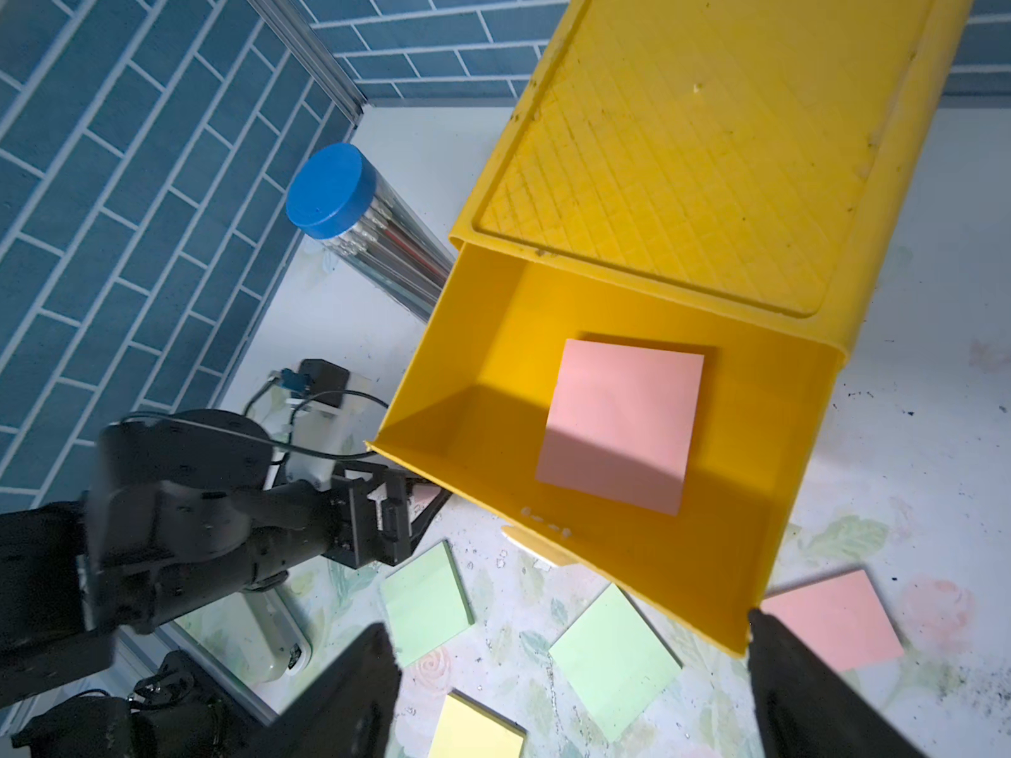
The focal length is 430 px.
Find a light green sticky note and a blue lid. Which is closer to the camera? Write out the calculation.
Light green sticky note: pixel (615, 661), depth: about 34.1 cm
Blue lid: pixel (333, 187), depth: about 29.6 cm
Compare the depths: 29.6 < 34.1
Closer to the camera: blue lid
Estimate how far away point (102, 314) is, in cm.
51.3
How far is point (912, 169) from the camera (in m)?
0.161
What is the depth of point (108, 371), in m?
0.530
